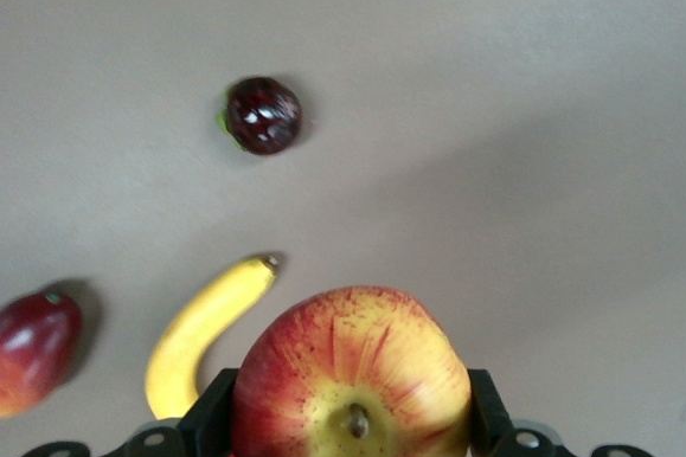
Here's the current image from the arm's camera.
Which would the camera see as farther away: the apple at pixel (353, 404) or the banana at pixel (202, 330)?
The banana.
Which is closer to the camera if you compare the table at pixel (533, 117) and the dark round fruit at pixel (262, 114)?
The dark round fruit.
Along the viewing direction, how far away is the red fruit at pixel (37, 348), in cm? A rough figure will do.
36 centimetres.
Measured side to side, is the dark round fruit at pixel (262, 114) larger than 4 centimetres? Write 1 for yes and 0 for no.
1
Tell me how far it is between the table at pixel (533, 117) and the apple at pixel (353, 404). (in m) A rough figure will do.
0.36 metres.
